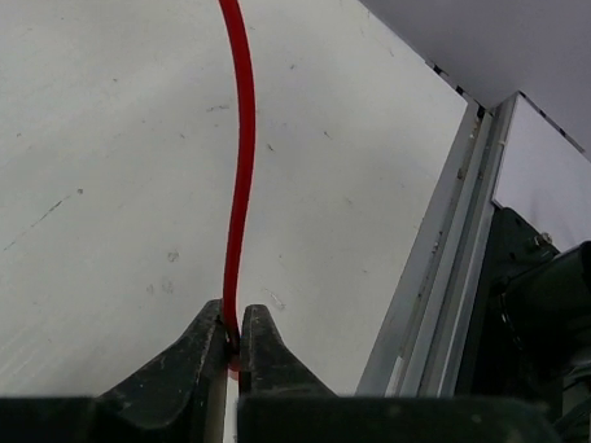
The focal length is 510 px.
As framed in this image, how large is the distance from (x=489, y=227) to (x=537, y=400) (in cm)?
13.0

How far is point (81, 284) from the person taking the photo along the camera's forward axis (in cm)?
19.1

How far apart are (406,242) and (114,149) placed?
0.591 ft

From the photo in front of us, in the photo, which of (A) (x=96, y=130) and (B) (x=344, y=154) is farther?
(B) (x=344, y=154)

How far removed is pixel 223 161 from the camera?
0.879 ft

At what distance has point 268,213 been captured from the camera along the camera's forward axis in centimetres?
26.7

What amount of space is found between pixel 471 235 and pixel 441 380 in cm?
13.2

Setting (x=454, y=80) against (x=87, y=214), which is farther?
(x=454, y=80)

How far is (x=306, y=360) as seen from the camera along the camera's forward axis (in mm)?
232

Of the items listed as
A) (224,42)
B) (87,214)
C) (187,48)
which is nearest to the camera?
(87,214)

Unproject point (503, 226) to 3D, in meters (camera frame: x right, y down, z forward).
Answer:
(0.150, 0.004, 0.380)

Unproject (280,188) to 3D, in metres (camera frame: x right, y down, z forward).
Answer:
(-0.008, -0.018, 0.282)

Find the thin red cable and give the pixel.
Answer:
[244,175]

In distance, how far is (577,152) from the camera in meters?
0.547

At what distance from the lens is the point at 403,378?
269 millimetres

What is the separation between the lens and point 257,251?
0.249 meters

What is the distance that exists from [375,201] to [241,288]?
0.406 feet

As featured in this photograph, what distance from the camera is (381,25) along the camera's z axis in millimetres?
456
